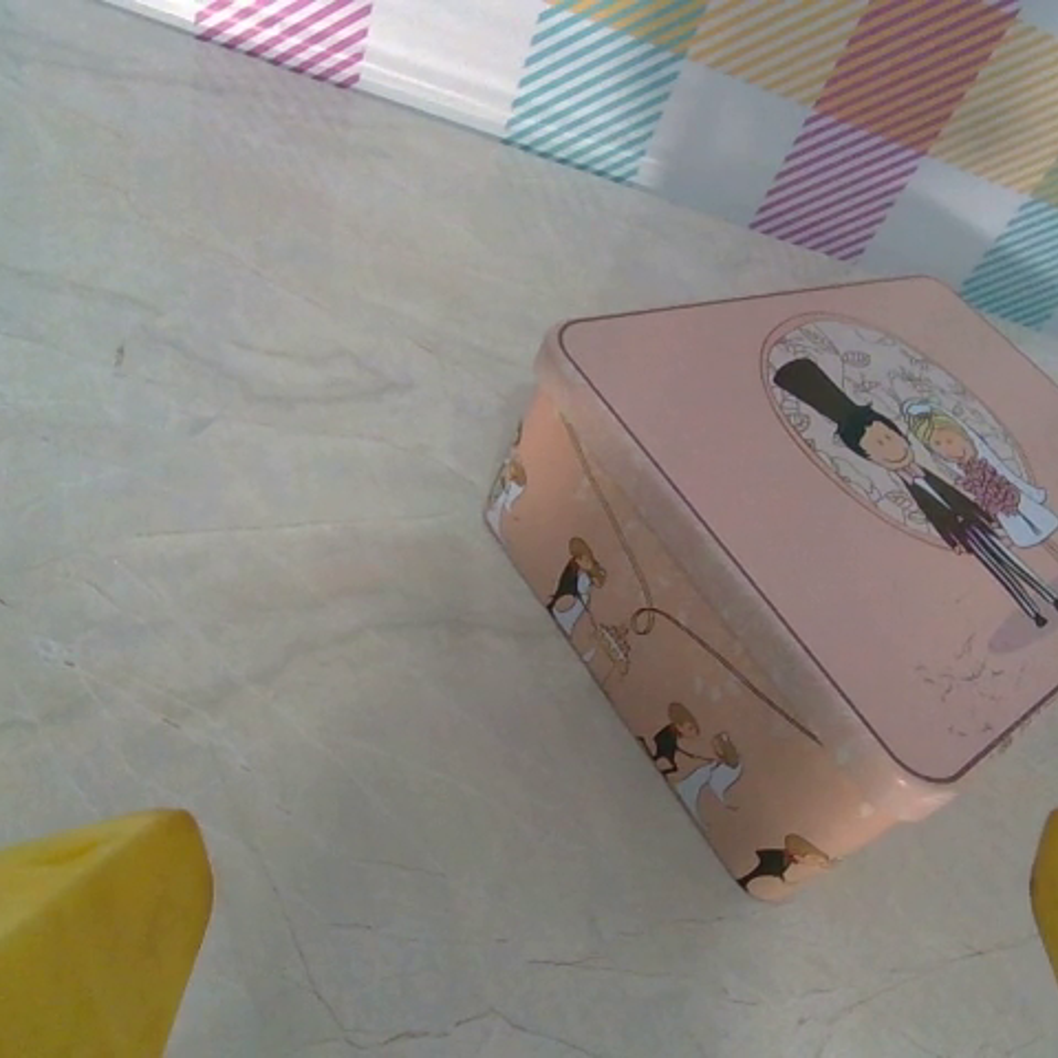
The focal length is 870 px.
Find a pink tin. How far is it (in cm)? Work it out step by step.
Pixel: (829, 538)
Opposite edges: (633, 314), (1004, 739)
Apparent span = sqrt((1004 - 633)^2 + (739 - 314)^2) = 564 px
True span: about 17.2 cm
Depth = focal length * true span / apparent span = 870 * 17.2 / 564 = 26.5 cm
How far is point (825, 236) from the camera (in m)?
0.600
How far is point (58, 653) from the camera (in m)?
0.236
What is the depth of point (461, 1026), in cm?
21.6
